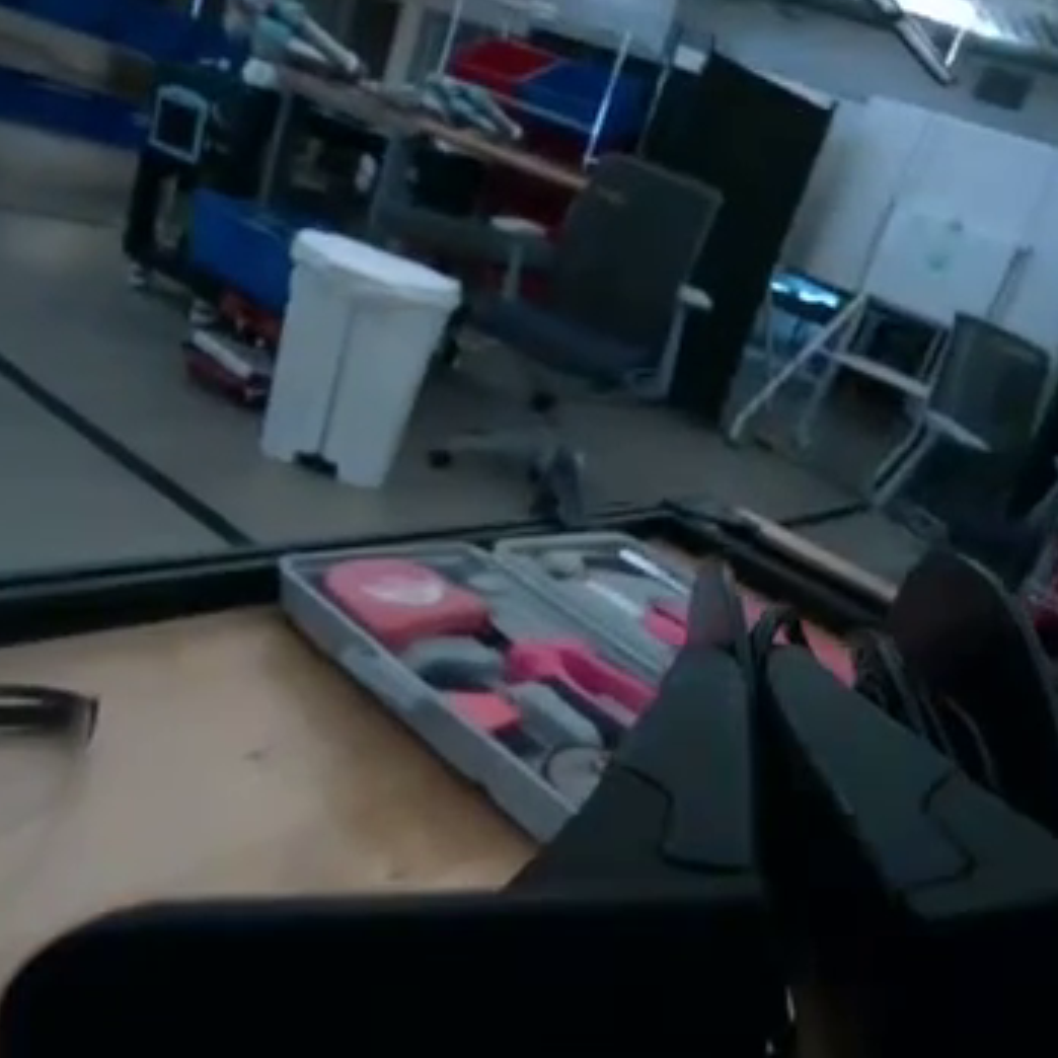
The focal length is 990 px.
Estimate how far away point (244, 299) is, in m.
3.083
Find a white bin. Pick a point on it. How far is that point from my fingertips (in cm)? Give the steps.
Where the fingertips would meet: at (760, 691), depth ~ 11.0 cm
White bin: at (369, 311), depth ~ 253.9 cm
Forward = object depth - fingertip depth = 253.9 - 11.0 = 242.9 cm
Right of the fingertips ~ -78.4 cm
Down from the fingertips ~ -55.5 cm
Total distance = sqrt(forward**2 + right**2 + down**2) = sqrt(242.9**2 + (-78.4)**2 + (-55.5)**2) = 261.2 cm
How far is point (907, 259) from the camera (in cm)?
443.0
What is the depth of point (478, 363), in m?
4.013
